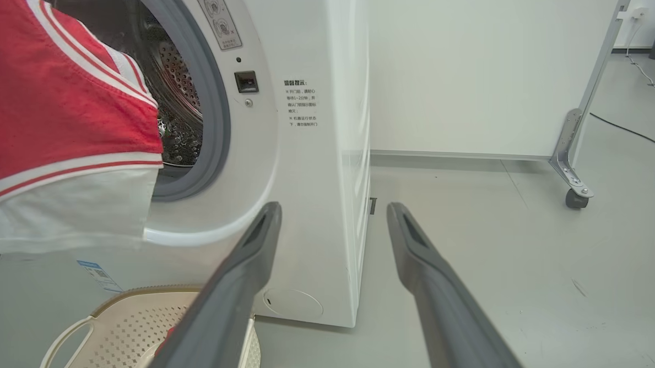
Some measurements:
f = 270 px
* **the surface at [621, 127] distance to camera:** 115 cm
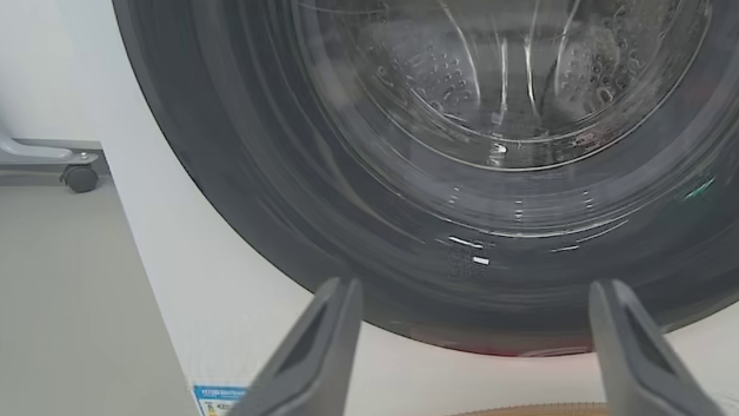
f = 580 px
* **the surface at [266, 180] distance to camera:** 40 cm
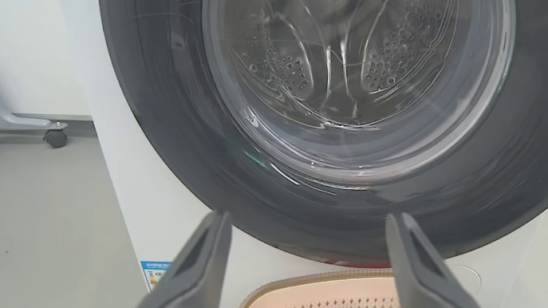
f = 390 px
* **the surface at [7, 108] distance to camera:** 121 cm
